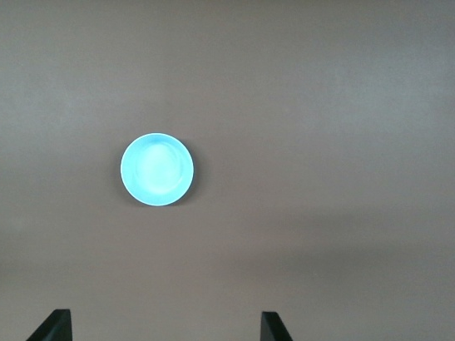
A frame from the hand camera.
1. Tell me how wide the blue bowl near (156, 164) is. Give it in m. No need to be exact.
It's about 0.12 meters across.
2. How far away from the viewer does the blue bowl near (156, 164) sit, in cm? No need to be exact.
Depth: 57 centimeters.
